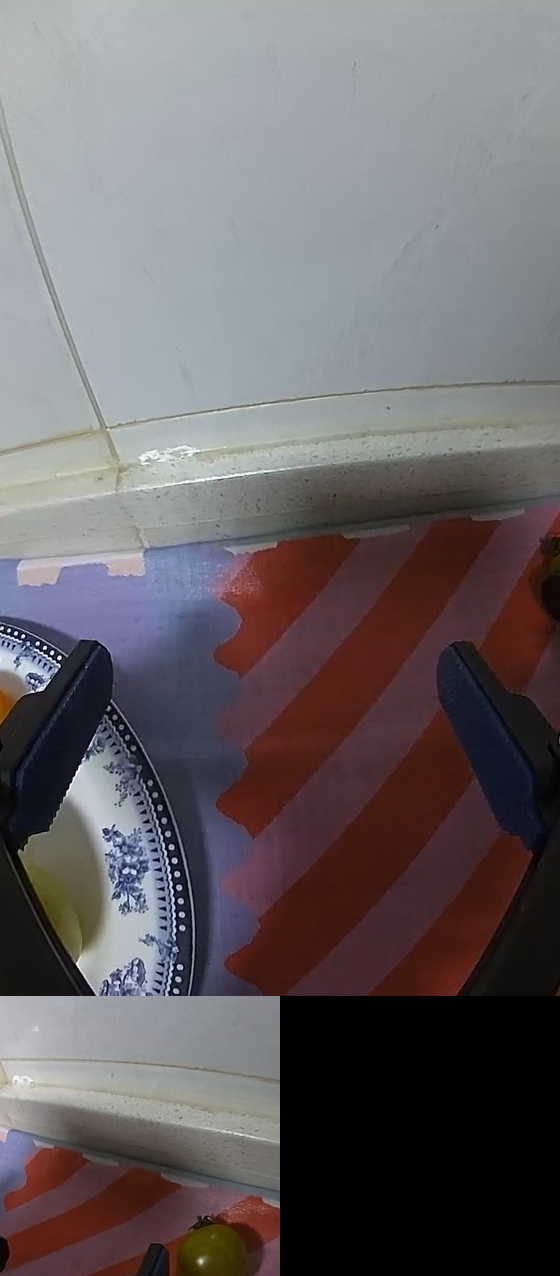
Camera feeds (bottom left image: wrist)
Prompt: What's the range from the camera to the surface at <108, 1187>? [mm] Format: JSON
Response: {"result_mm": 166}

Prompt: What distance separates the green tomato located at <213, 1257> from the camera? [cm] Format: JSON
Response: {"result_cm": 10.8}

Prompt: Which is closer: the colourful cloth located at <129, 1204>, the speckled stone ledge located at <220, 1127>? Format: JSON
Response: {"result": "speckled stone ledge"}

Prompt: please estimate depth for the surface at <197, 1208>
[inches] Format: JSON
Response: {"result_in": 5.5}

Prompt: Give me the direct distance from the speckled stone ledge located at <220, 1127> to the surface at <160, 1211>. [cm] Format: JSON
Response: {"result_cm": 5.0}

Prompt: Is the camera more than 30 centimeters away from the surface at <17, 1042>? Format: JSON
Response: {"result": false}

